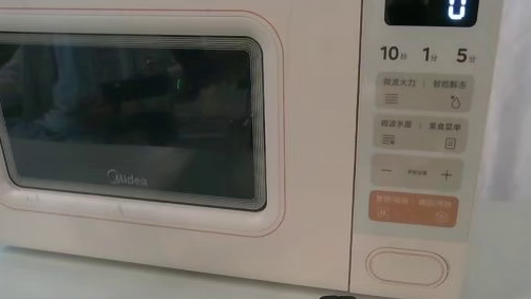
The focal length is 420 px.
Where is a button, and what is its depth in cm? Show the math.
Position in the image: (408, 267)
Endpoints: (365, 262), (448, 271)
Size in pixels = sqrt((448 - 365)**2 + (271 - 262)**2) = 83 px
Real size ~ 5.8 cm
Depth = focal length * real size / size in pixels = 420 * 5.8 / 83 = 29.3 cm
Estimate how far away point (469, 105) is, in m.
0.250
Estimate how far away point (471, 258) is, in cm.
38.3
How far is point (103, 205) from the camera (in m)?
0.329
